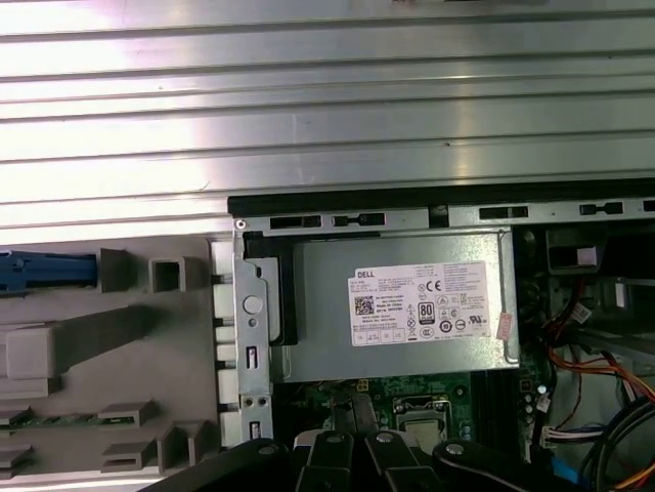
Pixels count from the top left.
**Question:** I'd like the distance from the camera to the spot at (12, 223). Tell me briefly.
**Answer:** Approximately 37.5 cm.

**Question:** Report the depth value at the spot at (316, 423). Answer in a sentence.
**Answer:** It's roughly 35.3 cm from the lens.

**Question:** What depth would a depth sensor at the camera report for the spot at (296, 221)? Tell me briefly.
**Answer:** About 21.4 cm from the camera.

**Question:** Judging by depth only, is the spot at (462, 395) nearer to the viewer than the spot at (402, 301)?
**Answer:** No

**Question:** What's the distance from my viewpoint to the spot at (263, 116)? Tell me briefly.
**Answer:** 38.4 cm.

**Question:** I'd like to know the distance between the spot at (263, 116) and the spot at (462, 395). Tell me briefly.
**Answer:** Straight line: 31.5 cm.

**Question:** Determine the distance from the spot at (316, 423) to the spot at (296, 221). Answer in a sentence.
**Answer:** I'd say 21.7 cm.

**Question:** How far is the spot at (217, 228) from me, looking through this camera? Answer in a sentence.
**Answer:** I'd say 37.9 cm.

